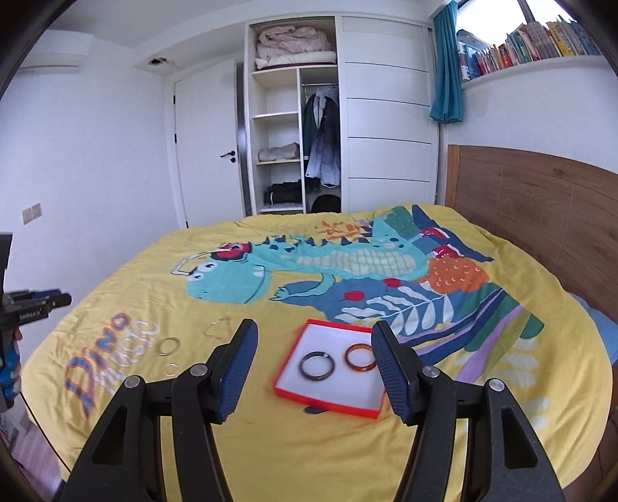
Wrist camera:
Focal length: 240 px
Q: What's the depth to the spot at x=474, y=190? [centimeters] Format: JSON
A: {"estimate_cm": 106.4}
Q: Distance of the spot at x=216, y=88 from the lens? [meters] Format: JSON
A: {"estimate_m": 1.684}
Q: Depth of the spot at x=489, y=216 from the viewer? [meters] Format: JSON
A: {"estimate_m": 0.950}
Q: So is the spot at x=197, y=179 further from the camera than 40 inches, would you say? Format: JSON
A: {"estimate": true}
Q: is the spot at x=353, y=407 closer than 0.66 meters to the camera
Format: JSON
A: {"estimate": true}
